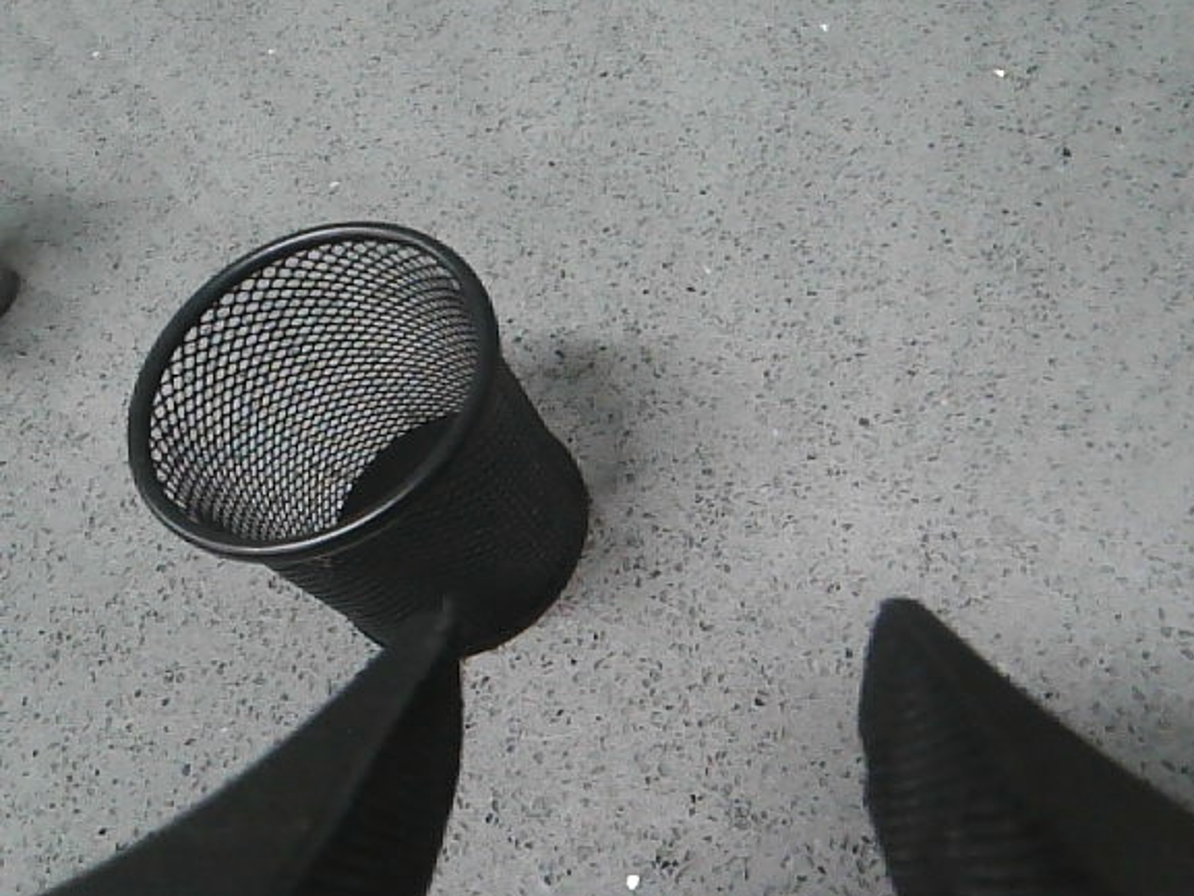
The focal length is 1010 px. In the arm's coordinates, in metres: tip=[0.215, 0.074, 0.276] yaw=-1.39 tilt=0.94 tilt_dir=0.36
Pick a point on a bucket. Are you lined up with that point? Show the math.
Bucket: at (340, 429)
Spot straight below the gripper: (839, 869)
Gap right in the picture ≈ -0.133 m
Gap up in the picture ≈ 0.127 m
Picture right, in the arm's axes = (cos(yaw), sin(yaw)) = (cos(-1.39), sin(-1.39)) = (0.180, -0.984)
Picture up, in the arm's axes = (-sin(yaw), cos(yaw)) = (0.984, 0.180)
Move = gap right * picture right + gap up * picture up = -0.133 * (0.180, -0.984) + 0.127 * (0.984, 0.180) = (0.101, 0.154) m
Goal = tip + move = (0.215, 0.074) + (0.101, 0.154) = (0.316, 0.228) m
Length of the move = sqrt(0.101^2 + 0.154^2) = 0.184 m
Lined up (within 0.02 m)? 0.184 >= 0.02, so no
